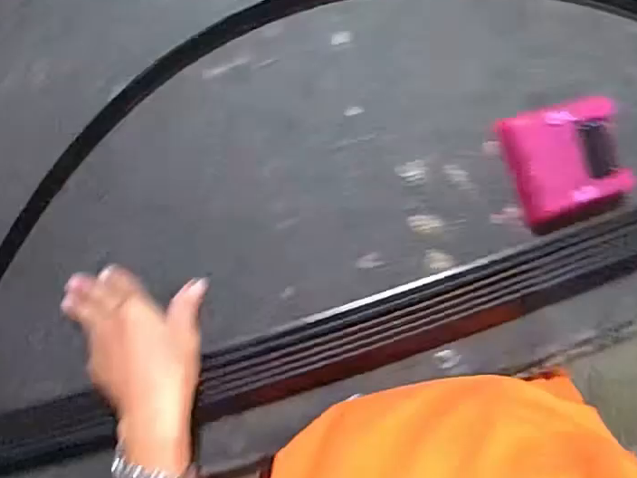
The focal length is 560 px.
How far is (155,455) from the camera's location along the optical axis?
1.201 feet

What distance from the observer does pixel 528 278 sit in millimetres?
486

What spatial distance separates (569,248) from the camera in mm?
486

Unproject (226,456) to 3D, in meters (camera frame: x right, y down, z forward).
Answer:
(-0.088, 0.196, 0.478)

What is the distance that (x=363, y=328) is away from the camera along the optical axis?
1.603ft

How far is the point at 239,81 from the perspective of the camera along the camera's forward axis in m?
0.49

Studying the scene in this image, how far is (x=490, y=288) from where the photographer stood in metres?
0.49

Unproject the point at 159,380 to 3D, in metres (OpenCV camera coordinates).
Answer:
(-0.119, 0.103, 0.391)

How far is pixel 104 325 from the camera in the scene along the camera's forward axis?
1.371 ft

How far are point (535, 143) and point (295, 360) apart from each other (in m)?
0.29

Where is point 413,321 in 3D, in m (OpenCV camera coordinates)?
(0.083, 0.073, 0.486)

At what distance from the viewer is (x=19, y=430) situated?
460 millimetres

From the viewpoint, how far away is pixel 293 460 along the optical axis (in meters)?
0.45
